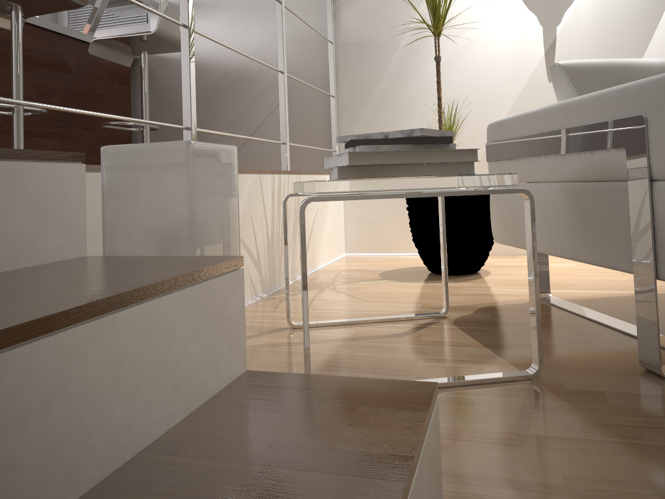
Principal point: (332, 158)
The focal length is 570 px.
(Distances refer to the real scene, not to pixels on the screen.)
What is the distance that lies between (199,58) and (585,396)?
2.87 meters

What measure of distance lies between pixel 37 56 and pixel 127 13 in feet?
2.87

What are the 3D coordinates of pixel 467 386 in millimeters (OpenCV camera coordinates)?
(256, 431, 1074)

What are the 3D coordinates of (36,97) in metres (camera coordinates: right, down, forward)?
(-1.42, -0.29, 2.72)

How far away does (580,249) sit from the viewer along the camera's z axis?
1.33 metres

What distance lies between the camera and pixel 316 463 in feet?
1.62

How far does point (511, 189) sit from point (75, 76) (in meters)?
2.57

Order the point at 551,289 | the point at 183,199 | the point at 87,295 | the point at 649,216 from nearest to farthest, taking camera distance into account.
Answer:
the point at 87,295, the point at 183,199, the point at 649,216, the point at 551,289

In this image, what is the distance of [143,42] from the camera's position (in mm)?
2822

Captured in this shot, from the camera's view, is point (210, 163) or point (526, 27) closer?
point (210, 163)

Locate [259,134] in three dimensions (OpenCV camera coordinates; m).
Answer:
(-0.42, -0.14, 3.26)

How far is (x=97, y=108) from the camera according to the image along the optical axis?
3126mm

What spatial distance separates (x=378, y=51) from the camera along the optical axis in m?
3.07

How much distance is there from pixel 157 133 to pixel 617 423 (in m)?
3.02

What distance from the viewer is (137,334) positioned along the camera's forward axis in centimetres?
53

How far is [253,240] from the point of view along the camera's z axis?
197 cm

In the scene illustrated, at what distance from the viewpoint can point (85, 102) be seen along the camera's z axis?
3.04m

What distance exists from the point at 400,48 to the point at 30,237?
8.27 ft

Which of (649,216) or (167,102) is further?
(167,102)

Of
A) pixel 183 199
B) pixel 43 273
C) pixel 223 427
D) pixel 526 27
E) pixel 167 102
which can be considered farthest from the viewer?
pixel 167 102

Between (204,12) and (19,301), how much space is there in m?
3.09

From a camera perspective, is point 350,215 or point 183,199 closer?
point 183,199

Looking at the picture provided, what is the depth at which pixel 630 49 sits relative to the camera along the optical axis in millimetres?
2717
